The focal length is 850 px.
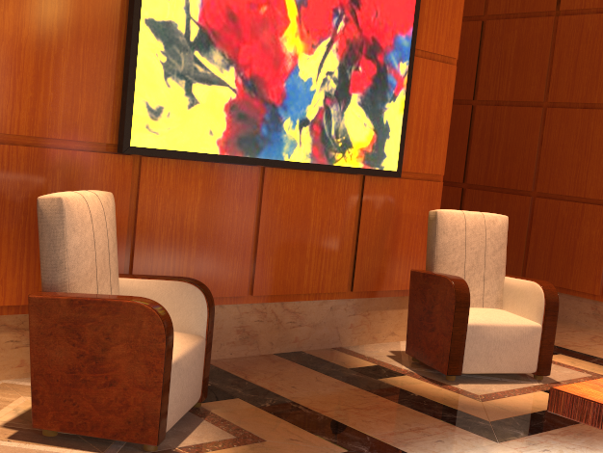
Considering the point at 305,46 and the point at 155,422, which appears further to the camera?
the point at 305,46

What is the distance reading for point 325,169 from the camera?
510cm

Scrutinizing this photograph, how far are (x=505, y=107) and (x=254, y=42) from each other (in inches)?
152

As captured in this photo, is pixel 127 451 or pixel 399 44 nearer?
pixel 127 451

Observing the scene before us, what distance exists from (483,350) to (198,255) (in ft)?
5.66

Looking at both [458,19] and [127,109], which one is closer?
[127,109]

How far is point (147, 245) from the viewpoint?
4487 mm

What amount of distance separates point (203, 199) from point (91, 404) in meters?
1.60

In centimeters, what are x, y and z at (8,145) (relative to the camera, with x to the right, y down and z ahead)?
(-134, -37, 395)

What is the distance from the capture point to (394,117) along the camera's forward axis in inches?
214

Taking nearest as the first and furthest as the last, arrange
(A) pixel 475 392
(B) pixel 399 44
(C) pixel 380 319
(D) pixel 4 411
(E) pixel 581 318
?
1. (D) pixel 4 411
2. (A) pixel 475 392
3. (B) pixel 399 44
4. (C) pixel 380 319
5. (E) pixel 581 318

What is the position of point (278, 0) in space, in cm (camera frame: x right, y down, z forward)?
(-12, -125, 474)

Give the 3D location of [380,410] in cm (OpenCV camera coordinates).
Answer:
(39, 91, 422)

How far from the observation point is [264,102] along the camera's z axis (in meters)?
4.76

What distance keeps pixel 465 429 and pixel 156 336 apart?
163 cm

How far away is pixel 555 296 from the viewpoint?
509 centimetres

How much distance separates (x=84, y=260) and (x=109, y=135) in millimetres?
962

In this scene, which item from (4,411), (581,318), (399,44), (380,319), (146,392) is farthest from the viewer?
(581,318)

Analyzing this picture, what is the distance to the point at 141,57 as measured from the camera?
425cm

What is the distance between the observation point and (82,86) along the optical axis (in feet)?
13.6

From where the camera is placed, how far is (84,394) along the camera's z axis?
3333 millimetres

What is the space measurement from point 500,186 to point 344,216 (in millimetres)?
3021

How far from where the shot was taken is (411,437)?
385cm
